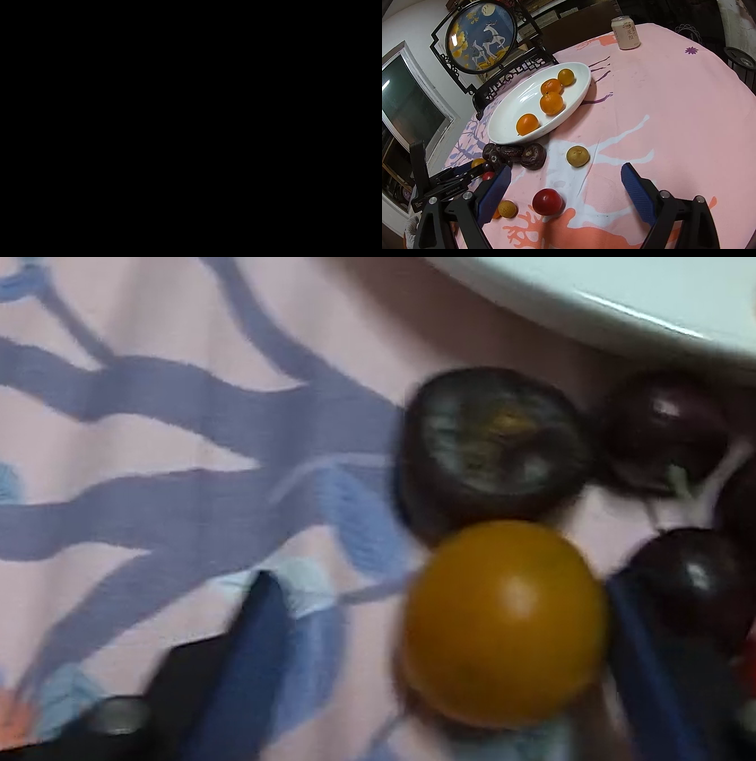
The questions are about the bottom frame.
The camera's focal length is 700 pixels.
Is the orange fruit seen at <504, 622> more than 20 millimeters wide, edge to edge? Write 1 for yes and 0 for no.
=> 1
